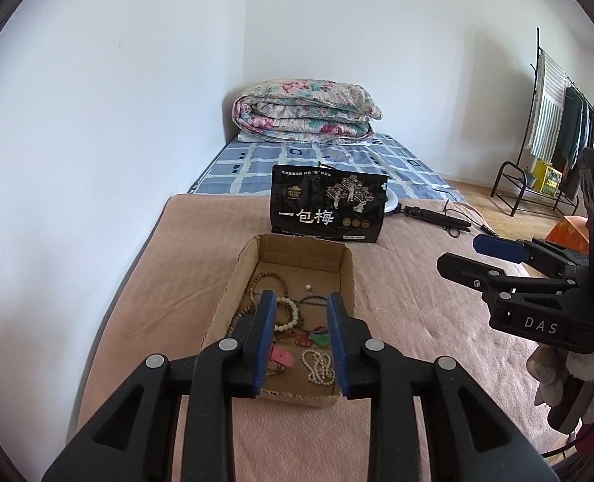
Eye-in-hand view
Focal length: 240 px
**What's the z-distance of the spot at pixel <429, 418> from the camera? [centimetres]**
~5 cm

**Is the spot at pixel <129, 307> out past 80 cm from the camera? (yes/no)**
No

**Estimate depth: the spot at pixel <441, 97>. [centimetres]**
~136 cm

